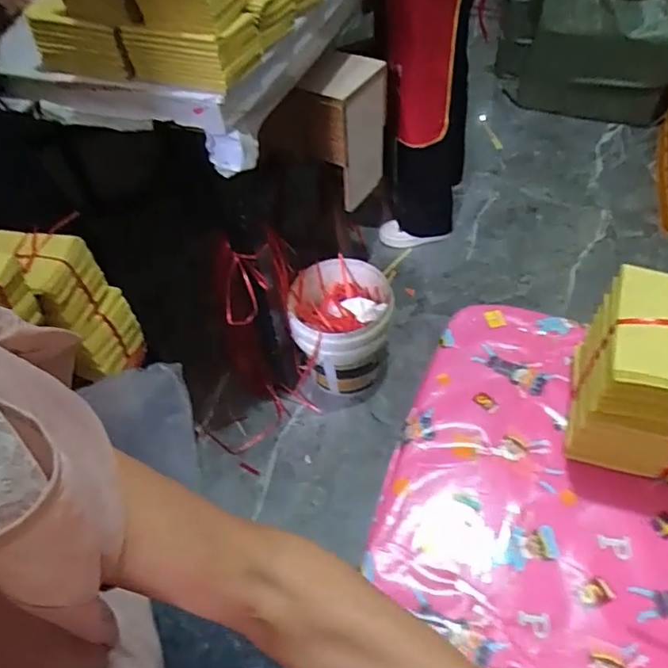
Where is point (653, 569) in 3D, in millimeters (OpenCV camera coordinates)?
(250, 184, 429)

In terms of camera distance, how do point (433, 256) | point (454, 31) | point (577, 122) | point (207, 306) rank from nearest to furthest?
point (454, 31) < point (207, 306) < point (433, 256) < point (577, 122)

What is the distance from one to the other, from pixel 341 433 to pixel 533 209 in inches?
36.91

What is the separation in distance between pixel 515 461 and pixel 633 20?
5.990 ft

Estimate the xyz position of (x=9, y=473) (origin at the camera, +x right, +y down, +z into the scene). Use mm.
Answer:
(-127, 54, 217)

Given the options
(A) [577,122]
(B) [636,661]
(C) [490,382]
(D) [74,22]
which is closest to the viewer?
(B) [636,661]

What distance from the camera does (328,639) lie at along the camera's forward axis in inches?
12.65

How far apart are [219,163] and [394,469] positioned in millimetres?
587

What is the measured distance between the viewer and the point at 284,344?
1408 millimetres

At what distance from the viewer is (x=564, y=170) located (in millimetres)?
1736

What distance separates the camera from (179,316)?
1.478 m

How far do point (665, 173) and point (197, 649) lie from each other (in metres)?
1.764

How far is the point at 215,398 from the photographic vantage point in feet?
4.810

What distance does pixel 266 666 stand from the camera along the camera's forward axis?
1.824ft

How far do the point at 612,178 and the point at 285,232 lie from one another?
108.8cm

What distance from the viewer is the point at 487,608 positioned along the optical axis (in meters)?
0.419

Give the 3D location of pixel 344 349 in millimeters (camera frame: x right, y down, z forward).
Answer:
(23, 33, 1234)

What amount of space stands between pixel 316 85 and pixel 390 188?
0.716 m

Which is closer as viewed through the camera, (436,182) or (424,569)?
(424,569)

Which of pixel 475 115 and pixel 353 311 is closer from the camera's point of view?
pixel 353 311

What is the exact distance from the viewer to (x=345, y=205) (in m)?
1.412

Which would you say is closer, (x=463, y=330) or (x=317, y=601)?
(x=317, y=601)

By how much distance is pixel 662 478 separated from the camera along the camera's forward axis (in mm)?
458
